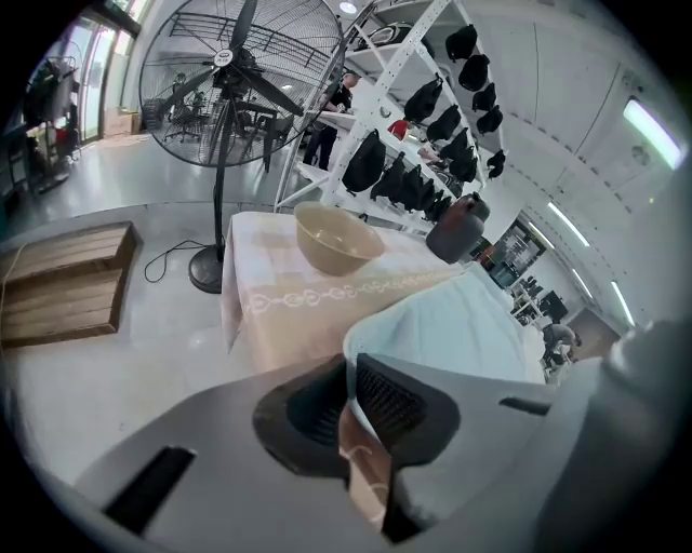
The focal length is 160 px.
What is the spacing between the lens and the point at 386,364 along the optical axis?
0.290ft

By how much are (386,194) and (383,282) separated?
726 mm

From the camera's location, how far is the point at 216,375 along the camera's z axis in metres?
0.553

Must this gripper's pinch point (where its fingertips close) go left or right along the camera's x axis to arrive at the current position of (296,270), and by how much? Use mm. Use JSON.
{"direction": "left", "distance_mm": 63}

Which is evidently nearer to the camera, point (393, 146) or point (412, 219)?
point (393, 146)

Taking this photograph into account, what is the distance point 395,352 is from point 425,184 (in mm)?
1158

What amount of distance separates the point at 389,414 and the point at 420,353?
105 millimetres

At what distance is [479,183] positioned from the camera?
1.515 meters

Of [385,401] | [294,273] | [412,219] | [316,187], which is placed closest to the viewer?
[385,401]

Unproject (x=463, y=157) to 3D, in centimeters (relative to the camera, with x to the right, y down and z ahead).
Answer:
(85.0, -85.7, 89.2)

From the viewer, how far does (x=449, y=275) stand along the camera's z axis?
40.6 centimetres

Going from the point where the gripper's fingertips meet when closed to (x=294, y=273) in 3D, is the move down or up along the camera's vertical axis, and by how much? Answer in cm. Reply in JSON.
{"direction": "up", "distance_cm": 5.3}

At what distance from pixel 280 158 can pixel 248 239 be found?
265.3cm

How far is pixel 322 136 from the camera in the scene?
1.988 m

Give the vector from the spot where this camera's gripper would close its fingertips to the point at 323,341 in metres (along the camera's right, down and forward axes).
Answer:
(-0.028, 0.004, 0.021)

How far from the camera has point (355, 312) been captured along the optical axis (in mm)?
170

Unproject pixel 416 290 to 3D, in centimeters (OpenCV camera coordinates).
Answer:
(12.0, 2.8, 26.8)

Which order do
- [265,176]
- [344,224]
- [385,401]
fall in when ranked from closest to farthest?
[385,401] < [344,224] < [265,176]

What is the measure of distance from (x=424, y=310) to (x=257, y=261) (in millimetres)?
228

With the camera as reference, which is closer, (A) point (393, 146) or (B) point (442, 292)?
(B) point (442, 292)

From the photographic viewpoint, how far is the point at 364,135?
537mm

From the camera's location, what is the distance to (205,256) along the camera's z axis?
2.782ft

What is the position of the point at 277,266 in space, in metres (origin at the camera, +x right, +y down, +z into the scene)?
(-0.074, -0.008, 0.165)

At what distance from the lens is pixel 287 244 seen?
0.638 ft

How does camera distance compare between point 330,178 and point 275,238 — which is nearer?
point 275,238

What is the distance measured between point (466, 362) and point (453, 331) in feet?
0.180

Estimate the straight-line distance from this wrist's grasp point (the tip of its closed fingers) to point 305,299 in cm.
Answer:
7.1
